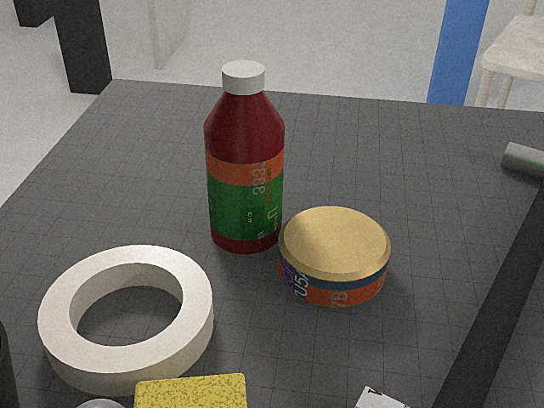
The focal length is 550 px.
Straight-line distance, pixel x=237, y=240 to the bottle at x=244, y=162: 7.5 centimetres.
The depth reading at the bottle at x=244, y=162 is 39.5 centimetres.
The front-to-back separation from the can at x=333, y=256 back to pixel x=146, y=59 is 204.2 centimetres.
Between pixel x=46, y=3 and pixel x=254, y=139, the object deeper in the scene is pixel x=46, y=3.
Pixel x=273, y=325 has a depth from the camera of 39.1 centimetres.
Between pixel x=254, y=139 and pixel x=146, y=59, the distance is 220.5 centimetres.
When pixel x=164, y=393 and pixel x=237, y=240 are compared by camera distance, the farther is pixel x=237, y=240.
